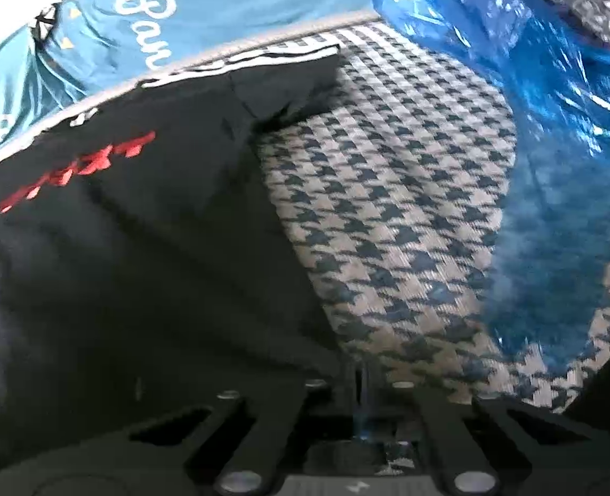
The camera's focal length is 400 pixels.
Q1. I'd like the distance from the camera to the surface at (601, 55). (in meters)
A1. 0.252

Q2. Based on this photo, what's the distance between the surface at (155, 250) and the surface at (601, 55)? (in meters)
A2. 0.404

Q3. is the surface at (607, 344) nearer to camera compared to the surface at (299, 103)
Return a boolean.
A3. true

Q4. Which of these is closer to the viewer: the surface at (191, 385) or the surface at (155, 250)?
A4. surface at (191, 385)

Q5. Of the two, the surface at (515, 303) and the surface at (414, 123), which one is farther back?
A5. surface at (414, 123)

